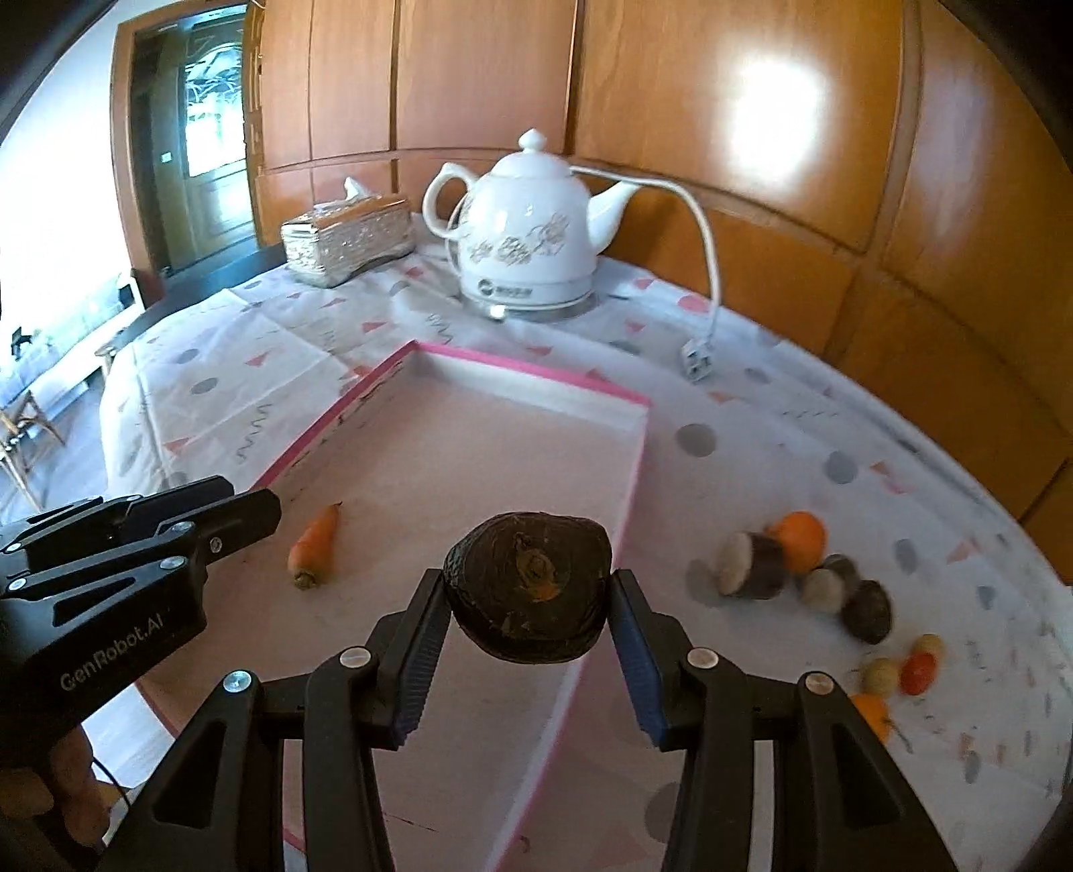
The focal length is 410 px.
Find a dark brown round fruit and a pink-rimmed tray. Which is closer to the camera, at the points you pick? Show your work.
Dark brown round fruit: at (527, 576), depth ≈ 10.6 cm
Pink-rimmed tray: at (444, 440), depth ≈ 26.3 cm
Depths: 10.6 < 26.3
Answer: dark brown round fruit
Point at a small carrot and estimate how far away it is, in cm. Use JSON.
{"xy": [310, 555], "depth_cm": 18.0}
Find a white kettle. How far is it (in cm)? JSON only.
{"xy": [530, 234], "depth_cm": 33.4}
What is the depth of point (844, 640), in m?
0.180
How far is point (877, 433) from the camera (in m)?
0.315
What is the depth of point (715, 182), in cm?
33.2
